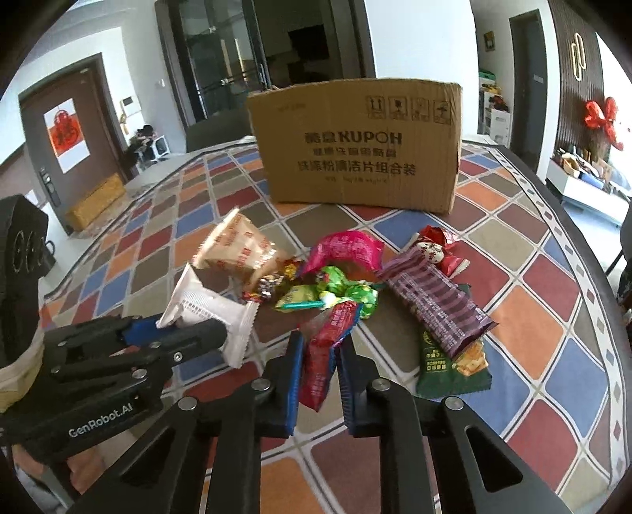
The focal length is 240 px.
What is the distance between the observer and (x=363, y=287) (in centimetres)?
17.0

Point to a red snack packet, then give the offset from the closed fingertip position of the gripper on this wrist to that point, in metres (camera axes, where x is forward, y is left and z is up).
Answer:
[326,352], offset (-0.024, -0.002, 0.001)

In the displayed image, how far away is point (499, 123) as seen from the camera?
2124 mm

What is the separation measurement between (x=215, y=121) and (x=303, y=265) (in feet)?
3.315

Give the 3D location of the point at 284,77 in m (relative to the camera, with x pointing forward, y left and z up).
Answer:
(2.743, 0.515, 2.894)

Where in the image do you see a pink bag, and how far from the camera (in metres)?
[348,249], 0.186 metres

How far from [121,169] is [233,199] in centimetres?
233.6

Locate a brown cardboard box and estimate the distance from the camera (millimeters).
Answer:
(360, 146), 224 millimeters

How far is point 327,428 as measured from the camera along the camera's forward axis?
0.123 m

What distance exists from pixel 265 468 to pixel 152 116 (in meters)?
2.530

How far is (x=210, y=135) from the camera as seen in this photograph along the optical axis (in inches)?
34.12

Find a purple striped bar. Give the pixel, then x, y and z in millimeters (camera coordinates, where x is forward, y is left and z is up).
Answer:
[439,305], at (150, -81, -22)

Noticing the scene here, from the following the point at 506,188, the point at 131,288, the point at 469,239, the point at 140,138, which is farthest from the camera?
the point at 140,138

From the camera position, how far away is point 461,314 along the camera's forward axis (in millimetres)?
140

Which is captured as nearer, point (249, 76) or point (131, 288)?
point (131, 288)

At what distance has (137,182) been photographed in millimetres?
743

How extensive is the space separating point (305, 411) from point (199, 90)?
2.202 meters

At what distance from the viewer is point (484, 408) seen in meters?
0.109

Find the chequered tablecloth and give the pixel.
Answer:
(533, 324)

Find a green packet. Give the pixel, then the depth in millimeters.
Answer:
(447, 369), 129 millimeters

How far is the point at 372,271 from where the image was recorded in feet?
0.594

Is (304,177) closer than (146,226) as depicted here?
Yes

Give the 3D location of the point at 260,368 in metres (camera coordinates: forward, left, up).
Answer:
(0.160, 0.042, -0.068)
